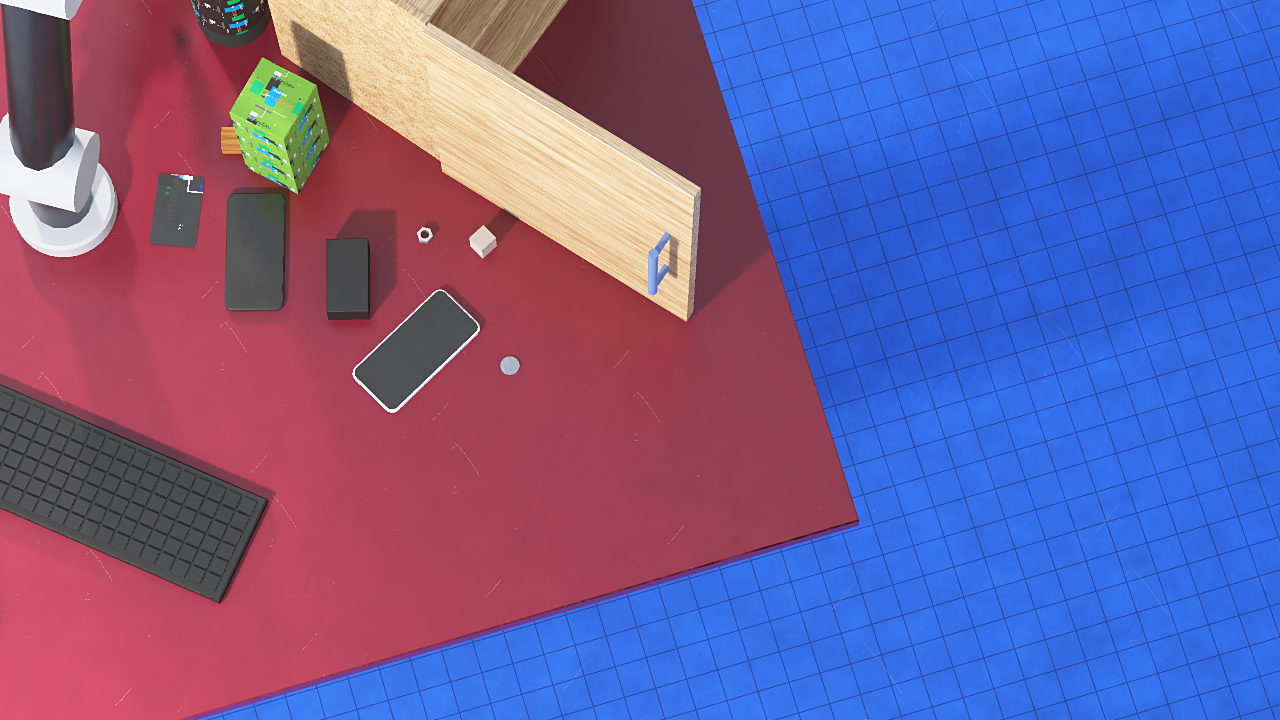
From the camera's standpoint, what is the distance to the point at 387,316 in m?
4.352

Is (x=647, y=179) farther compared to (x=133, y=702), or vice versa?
(x=133, y=702)

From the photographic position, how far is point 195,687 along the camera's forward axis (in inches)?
166.88

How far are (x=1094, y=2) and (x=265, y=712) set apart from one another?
1.524 metres

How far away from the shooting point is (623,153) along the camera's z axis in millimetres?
3904

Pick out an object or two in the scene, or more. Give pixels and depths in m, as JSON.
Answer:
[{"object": "card", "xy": [177, 210], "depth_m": 4.383}, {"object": "coin", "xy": [509, 365], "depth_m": 4.335}]

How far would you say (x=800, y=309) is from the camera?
5199mm

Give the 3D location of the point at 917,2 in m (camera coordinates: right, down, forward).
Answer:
(0.391, -0.503, 5.316)

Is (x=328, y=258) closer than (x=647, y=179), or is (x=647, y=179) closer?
(x=647, y=179)

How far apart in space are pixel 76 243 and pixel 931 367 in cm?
135.1

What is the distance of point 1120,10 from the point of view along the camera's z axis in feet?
17.435

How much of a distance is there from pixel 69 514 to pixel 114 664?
0.179 meters

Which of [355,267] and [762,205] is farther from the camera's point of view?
[762,205]

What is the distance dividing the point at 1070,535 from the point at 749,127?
2.375ft

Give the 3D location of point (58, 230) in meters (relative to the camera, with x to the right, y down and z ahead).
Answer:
(-0.668, -0.149, 4.340)

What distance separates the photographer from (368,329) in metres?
4.348

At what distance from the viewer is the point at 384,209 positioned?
172.64 inches

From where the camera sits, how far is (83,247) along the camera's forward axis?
4346mm
